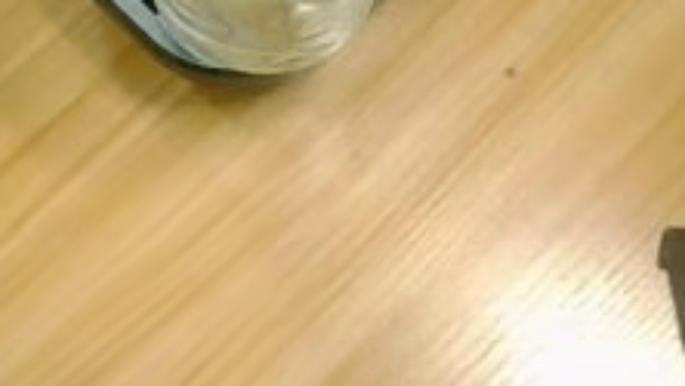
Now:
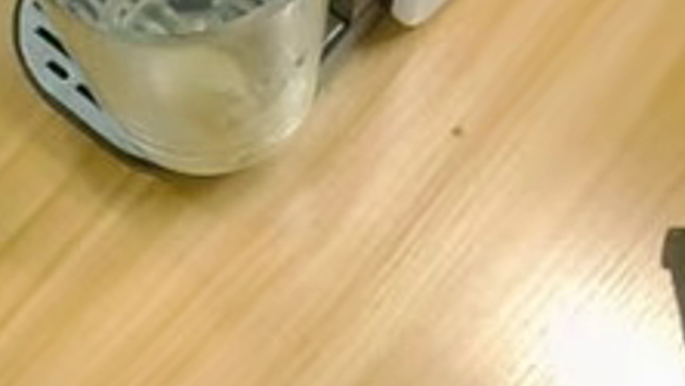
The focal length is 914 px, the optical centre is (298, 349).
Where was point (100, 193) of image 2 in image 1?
[134, 95]
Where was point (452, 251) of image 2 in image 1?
[494, 194]
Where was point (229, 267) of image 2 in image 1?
[263, 187]
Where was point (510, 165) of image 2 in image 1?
[562, 111]
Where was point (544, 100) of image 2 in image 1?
[602, 48]
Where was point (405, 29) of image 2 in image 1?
out of view
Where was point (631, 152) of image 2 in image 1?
out of view
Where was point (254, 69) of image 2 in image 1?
out of view
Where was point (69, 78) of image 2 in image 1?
out of view
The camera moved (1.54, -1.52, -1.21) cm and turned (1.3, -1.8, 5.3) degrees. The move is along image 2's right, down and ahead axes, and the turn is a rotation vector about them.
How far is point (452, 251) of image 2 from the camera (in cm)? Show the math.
In image 1: (494, 194)
Lens distortion: small
Without the rotation = (494, 194) rotated by (-1.3, 1.8, -5.3) degrees = (509, 195)
Disparity in x = 509 - 452 = 57 px
Pixels from centre = 509 - 298 = 211 px
Depth = (focal length · move right - pixels from centre · move ahead) / disparity = (914 · 1.54 - 211 · (-1.21)) / 57 = (1407.56 - (-255.31)) / 57 = 1662.87 / 57 = 29.2 cm
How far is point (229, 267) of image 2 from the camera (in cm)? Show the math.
In image 1: (263, 187)
Lens distortion: small
Without the rotation = (263, 187) rotated by (-1.3, 1.8, -5.3) degrees = (278, 211)
Disparity in y = 211 - 267 = -56 px
Pixels from centre = 211 - 349 = -138 px
Depth = (focal length · move down - pixels from centre · move ahead) / disparity = (914 · (-1.52) - (-138) · (-1.21)) / (-56) = (-1389.28 - 166.98) / (-56) = -1556.26 / (-56) = 27.8 cm
